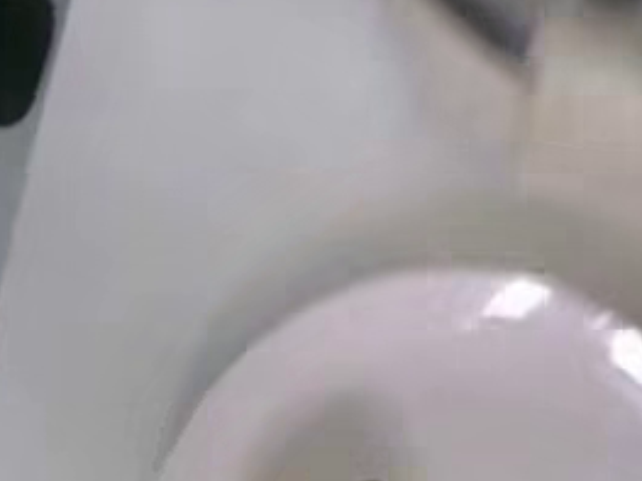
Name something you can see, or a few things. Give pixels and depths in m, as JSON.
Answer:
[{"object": "plate", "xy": [460, 423], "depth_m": 0.417}]

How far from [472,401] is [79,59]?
0.272 metres

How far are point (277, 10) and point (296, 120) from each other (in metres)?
0.061

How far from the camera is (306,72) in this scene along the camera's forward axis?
46.1cm

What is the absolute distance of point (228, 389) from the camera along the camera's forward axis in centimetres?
41.5

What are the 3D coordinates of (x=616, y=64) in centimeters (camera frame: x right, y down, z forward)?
(9.4, -5.7, 25.1)

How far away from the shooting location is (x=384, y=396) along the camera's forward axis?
42.1cm

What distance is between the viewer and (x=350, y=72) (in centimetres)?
45.8

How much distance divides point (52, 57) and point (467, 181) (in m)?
0.756

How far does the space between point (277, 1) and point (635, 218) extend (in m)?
0.229

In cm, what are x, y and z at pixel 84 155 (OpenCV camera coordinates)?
(-11.7, -4.2, 46.4)

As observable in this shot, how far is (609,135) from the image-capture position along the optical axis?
257 mm

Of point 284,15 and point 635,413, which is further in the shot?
point 284,15

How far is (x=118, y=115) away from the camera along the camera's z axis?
1.527 feet

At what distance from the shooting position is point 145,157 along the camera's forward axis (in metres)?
0.461

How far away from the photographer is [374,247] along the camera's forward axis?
0.441 metres
